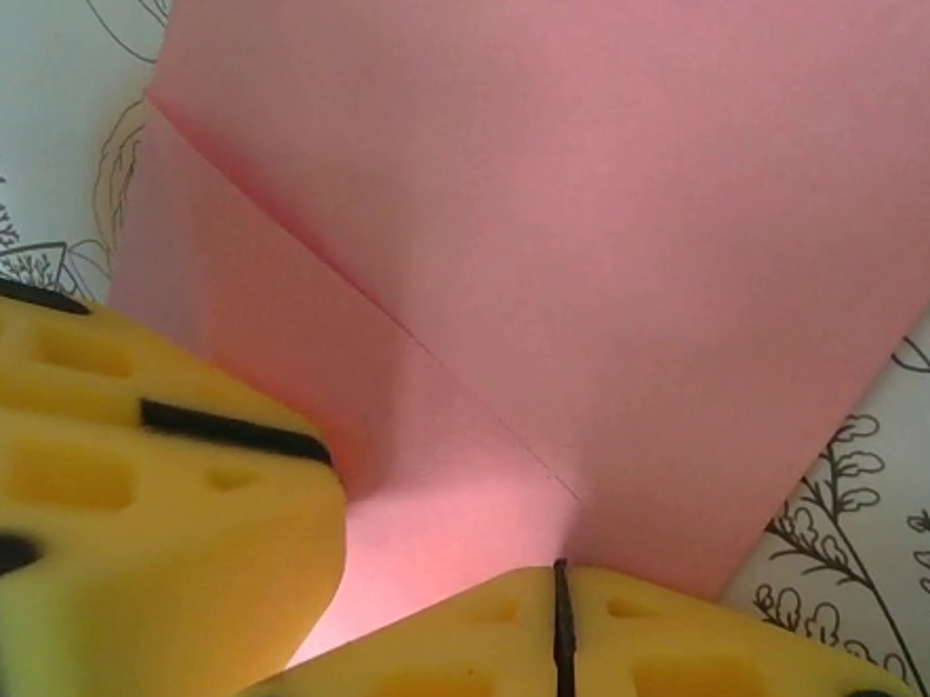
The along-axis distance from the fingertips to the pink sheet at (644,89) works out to 0.8 cm.
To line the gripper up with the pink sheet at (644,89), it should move 0.7 cm right and 5.6 cm up.
